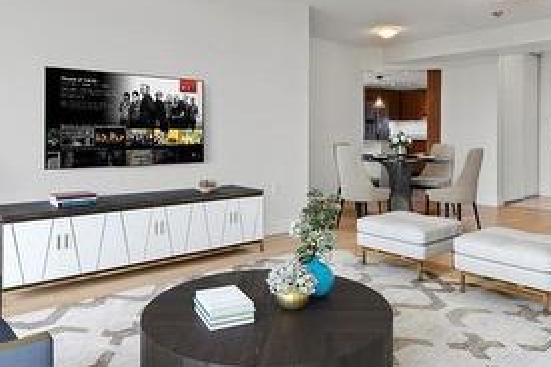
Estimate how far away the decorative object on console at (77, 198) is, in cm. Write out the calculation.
Edges: (49, 199), (98, 195)
Physical size ≈ 37.9 cm
Size in pixels = √((98 - 49)² + (199 - 195)²) = 49 px
Focal length ≈ 480 px
Distance from the camera = focal length · physical size / size in pixels = 480 · 37.9 / 49 = 371.3 cm
